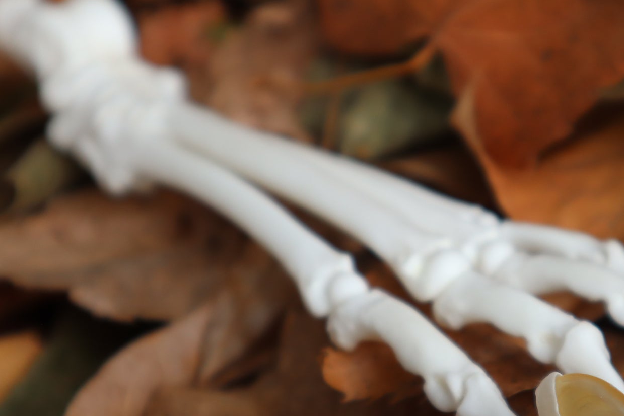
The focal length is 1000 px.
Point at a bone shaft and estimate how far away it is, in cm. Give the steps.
Position in the image: (325, 183)
Opposite edges: (170, 121), (448, 234)
Size in the image = √((448 − 170)² + (234 − 121)²) = 300 px
True size ≈ 5.1 cm
Distance = focal length × true size / size in the image = 1000 × 5.1 / 300 = 17.0 cm
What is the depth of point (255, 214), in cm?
17.2
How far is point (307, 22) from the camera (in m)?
0.224
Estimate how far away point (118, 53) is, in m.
0.207
